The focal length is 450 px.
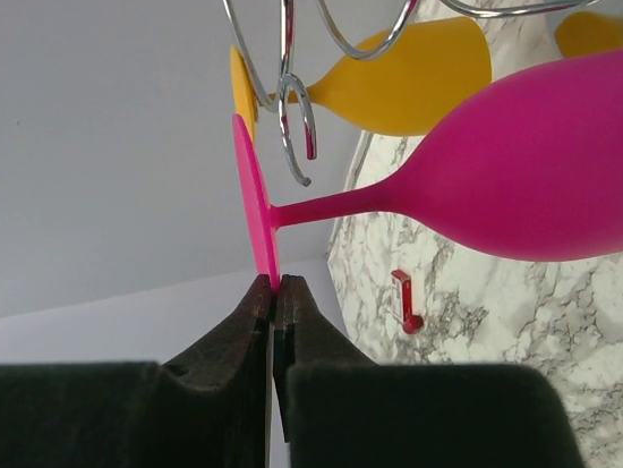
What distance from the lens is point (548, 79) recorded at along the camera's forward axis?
6.10 inches

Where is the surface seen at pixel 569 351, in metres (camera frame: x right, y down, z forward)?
(0.215, 0.098, 0.376)

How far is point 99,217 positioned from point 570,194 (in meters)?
0.770

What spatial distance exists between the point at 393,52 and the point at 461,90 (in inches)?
2.06

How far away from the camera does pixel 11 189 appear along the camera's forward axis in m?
0.654

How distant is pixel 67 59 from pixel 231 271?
2.192ft

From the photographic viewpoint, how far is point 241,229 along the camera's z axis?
3.064ft

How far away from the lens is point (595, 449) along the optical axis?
366 mm

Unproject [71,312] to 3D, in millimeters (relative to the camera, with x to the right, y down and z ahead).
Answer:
(-552, 180, 1010)

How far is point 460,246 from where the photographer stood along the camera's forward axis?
0.512 m

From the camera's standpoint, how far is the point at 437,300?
584mm

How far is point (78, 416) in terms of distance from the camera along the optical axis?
32 millimetres

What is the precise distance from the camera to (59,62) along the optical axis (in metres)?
0.501

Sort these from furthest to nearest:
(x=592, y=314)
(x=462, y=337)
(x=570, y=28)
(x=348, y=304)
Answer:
(x=348, y=304)
(x=462, y=337)
(x=592, y=314)
(x=570, y=28)

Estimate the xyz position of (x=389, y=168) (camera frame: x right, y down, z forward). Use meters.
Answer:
(0.115, -0.098, 0.665)

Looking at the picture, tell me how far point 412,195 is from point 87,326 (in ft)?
3.360

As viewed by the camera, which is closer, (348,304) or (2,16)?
(2,16)

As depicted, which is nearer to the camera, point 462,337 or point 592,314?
point 592,314

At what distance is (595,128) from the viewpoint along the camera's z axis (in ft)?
0.466

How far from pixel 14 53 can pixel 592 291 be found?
2.007 ft

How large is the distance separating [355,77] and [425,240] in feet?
1.099

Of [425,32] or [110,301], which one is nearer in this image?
[425,32]

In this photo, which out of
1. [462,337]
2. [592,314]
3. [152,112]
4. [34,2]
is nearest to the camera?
[592,314]
